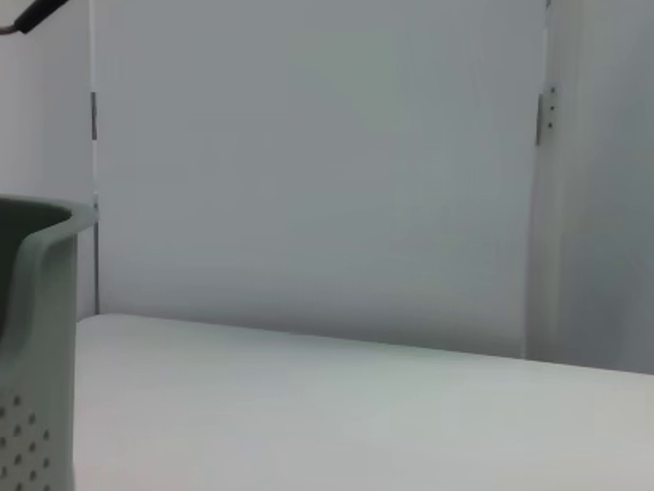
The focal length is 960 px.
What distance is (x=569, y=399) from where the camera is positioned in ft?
2.364

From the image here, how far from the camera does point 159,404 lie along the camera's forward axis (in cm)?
67.7

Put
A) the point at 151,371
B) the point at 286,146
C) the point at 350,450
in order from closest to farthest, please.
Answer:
the point at 350,450 → the point at 151,371 → the point at 286,146

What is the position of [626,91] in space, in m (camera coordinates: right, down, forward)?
(0.243, -0.126, 0.802)

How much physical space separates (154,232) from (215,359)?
0.541 feet

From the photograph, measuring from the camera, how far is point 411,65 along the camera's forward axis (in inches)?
32.12

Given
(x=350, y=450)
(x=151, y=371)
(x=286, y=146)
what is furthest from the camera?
(x=286, y=146)

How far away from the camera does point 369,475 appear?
58.2 centimetres

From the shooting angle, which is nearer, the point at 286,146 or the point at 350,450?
the point at 350,450

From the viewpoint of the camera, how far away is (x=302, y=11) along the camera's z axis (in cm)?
81.9

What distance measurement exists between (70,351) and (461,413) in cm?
38.9

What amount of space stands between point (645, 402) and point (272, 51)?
0.409 meters

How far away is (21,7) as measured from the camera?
29.60 inches

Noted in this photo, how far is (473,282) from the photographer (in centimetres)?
84.6

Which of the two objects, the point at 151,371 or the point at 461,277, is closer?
the point at 151,371

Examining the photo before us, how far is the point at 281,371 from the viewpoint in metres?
0.753

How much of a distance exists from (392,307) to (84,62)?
1.150 ft

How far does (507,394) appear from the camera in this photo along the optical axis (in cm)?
72.3

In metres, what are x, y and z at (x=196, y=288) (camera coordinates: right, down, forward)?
(-0.120, 0.040, 0.886)

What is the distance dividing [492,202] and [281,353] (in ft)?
0.723

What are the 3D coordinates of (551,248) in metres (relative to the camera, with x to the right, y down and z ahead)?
(0.190, 0.002, 0.836)

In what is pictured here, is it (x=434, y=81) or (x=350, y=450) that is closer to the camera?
(x=350, y=450)

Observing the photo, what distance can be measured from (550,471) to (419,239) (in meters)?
0.287
